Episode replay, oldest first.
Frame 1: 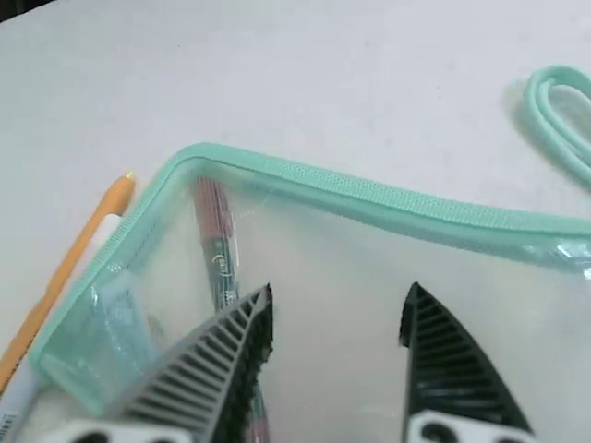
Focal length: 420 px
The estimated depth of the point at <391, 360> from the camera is 7 inches.
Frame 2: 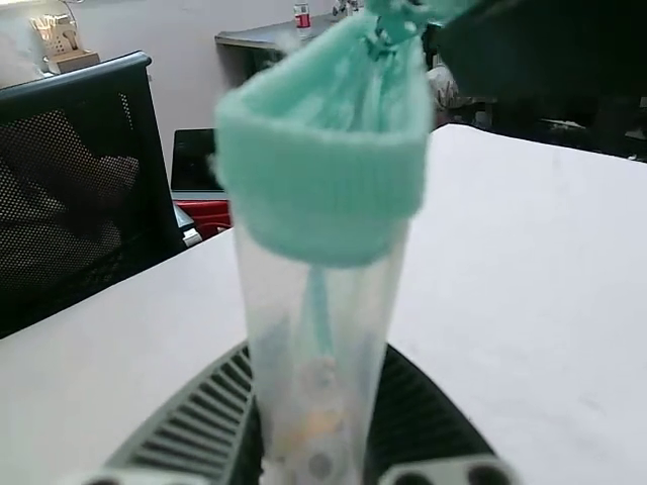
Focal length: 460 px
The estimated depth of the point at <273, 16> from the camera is 96 inches.
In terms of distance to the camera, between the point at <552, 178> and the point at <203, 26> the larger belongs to the point at <203, 26>.
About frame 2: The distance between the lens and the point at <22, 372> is 15 inches.
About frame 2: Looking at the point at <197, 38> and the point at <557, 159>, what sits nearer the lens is the point at <557, 159>.
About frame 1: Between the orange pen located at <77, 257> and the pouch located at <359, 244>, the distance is 5 inches.
